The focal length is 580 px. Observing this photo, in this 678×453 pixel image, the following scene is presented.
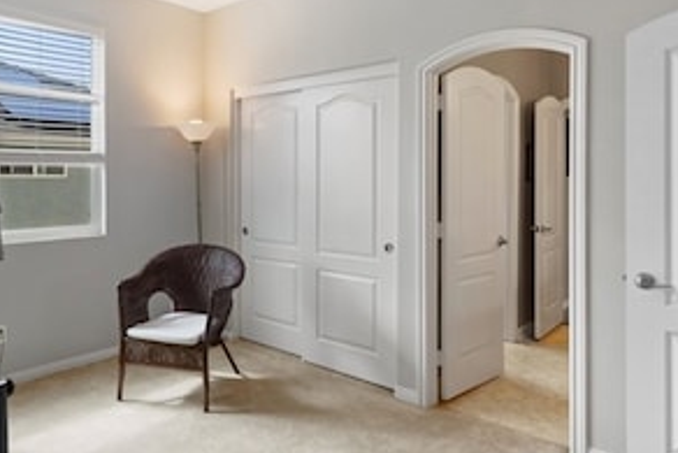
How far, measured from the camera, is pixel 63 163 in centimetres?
388

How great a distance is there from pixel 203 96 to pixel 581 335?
3.39 m

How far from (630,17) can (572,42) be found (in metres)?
0.26

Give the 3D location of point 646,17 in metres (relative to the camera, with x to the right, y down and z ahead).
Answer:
(1.35, -0.96, 2.76)

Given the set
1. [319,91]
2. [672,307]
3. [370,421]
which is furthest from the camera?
[319,91]

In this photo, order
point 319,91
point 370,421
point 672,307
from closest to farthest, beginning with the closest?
point 672,307
point 370,421
point 319,91

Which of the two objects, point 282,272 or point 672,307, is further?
point 282,272

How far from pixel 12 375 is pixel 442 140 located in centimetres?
315

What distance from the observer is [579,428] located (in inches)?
122

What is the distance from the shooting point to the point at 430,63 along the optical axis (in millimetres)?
3507

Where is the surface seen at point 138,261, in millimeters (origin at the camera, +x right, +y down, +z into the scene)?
(-1613, 262, 4408)

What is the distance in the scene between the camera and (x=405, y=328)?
3813 millimetres

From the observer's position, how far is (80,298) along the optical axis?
13.2 ft

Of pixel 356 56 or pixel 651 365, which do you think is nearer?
pixel 651 365

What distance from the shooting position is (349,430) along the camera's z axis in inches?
131

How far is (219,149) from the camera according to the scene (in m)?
4.77

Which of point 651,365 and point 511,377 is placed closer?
point 651,365

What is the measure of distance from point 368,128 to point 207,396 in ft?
6.46

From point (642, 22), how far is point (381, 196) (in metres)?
1.71

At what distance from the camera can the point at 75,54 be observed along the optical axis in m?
3.93

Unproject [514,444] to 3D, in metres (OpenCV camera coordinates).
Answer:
(0.85, 1.10, 3.27)

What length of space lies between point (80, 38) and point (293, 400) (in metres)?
2.95

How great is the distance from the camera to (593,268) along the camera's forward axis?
119 inches
